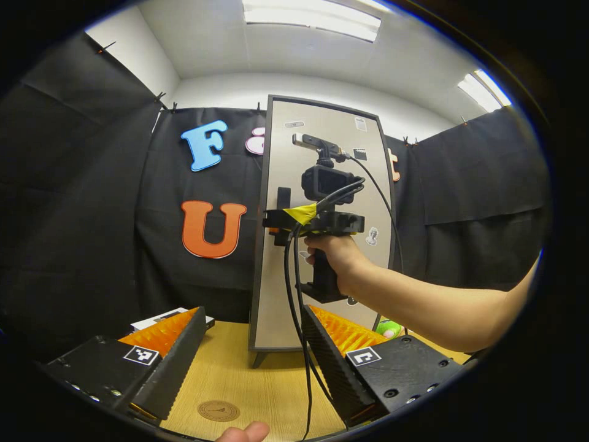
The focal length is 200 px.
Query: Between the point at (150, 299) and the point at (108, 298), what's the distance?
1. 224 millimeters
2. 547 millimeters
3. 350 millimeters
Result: 1
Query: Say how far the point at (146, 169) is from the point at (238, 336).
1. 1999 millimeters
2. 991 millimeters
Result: 2
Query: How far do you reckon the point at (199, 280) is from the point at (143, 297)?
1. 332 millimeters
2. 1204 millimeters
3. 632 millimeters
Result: 1
